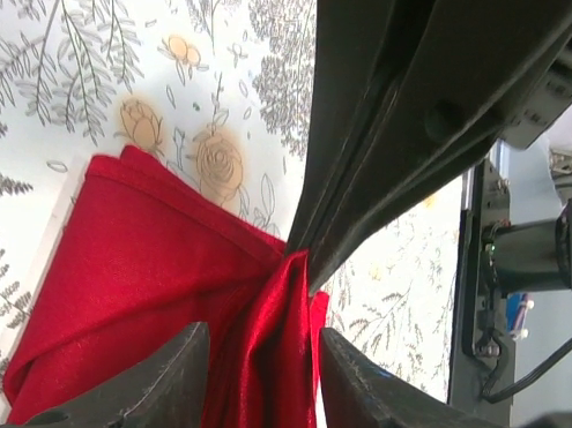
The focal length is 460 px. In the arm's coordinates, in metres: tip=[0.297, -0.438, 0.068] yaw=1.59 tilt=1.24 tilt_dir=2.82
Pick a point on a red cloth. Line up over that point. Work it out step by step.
Red cloth: pixel (153, 260)
Spot straight below the gripper: (259, 335)
Error right in the picture ≈ -0.024 m
Error up in the picture ≈ 0.026 m
Picture right, in the arm's axes = (cos(yaw), sin(yaw)) = (cos(1.59), sin(1.59)) = (-0.019, 1.000)
Picture up, in the arm's axes = (-sin(yaw), cos(yaw)) = (-1.000, -0.019)
Move = error right · picture right + error up · picture up = -0.024 · (-0.019, 1.000) + 0.026 · (-1.000, -0.019) = (-0.026, -0.024) m
New position = tip + move = (0.297, -0.438) + (-0.026, -0.024) = (0.271, -0.462) m
Length of the move = √((-0.026)² + (-0.024)²) = 0.035 m
Lined up before moving (within 0.02 m)? 0.035 ≥ 0.02, so no
